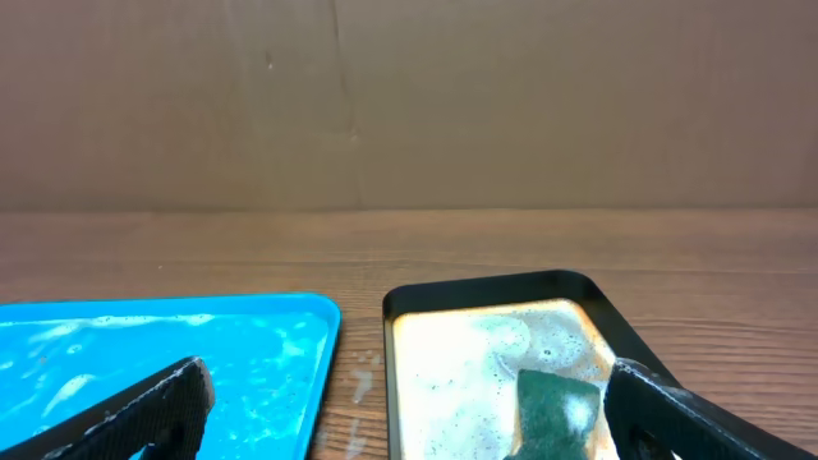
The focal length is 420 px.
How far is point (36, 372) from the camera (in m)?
0.37
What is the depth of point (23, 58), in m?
0.62
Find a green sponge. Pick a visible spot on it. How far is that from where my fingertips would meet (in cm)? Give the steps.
Where the fingertips would meet: at (404, 380), depth ≈ 9.5 cm
Green sponge: at (557, 400), depth ≈ 26.7 cm
Forward = object depth - fingertip depth = 26.7 - 9.5 = 17.2 cm
Right of the fingertips ≈ 9.9 cm
Down from the fingertips ≈ 7.7 cm
Total distance = √(forward² + right² + down²) = √(17.2² + 9.9² + 7.7²) = 21.3 cm
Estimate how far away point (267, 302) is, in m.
0.43
